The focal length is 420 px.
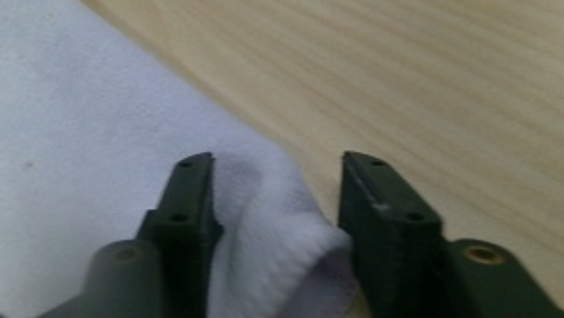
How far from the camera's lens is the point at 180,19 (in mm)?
148

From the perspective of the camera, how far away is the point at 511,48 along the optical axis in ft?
0.44

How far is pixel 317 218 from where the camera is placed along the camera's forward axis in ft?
0.30

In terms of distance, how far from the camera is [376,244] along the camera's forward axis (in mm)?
78

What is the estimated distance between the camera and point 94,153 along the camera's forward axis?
0.12 metres

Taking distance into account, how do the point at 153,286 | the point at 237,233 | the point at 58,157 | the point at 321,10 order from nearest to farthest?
the point at 153,286
the point at 237,233
the point at 58,157
the point at 321,10

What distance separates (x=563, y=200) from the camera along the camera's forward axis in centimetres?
11.3

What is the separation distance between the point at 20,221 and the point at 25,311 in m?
0.03

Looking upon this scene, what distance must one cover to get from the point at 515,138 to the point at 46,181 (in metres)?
0.13

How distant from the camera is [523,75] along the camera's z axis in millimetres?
129

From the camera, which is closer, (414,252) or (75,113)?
(414,252)

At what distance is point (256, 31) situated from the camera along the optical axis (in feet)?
0.47

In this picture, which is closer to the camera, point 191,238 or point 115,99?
point 191,238

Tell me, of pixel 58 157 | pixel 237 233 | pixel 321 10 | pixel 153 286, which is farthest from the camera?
pixel 321 10

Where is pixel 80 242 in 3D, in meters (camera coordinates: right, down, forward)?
(-0.052, 0.022, 0.103)

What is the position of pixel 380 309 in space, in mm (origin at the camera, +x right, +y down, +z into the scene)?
(18, 28, 78)

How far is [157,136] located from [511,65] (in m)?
0.11

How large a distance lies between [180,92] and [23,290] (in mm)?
68

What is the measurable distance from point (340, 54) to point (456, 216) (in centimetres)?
6.1

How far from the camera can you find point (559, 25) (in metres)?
0.14

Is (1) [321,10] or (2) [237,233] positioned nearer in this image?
(2) [237,233]

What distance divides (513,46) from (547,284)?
2.79 inches

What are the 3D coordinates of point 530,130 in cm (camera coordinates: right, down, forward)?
(6.9, -0.8, 12.2)
